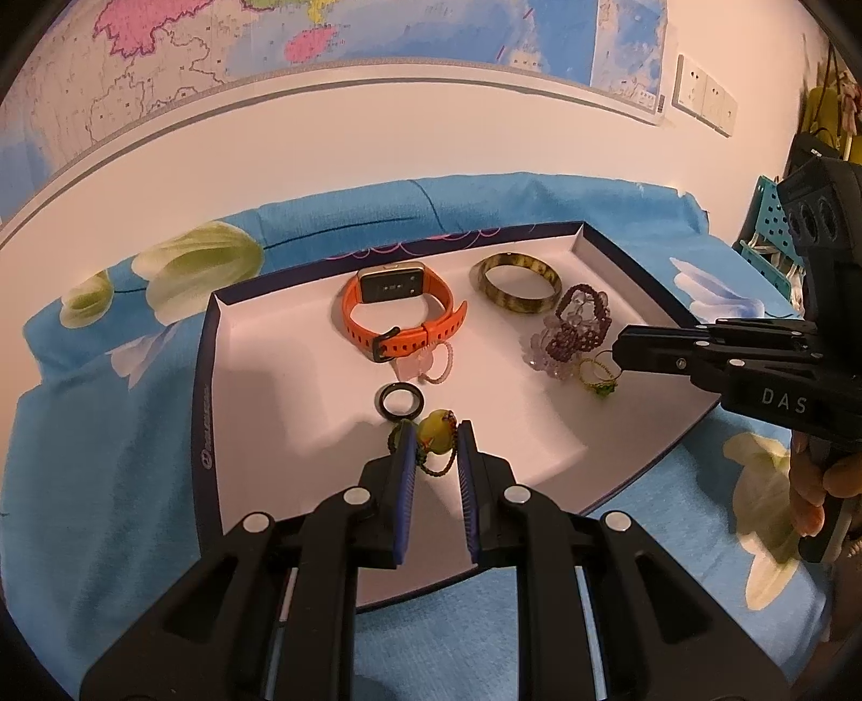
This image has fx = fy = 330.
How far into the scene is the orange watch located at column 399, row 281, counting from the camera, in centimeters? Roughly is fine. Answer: 20 centimeters
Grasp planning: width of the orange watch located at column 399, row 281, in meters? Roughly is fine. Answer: 0.07 meters
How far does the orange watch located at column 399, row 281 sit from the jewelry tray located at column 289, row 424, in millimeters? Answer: 109 millimeters
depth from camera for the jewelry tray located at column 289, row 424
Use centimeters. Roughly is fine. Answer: 15 centimeters
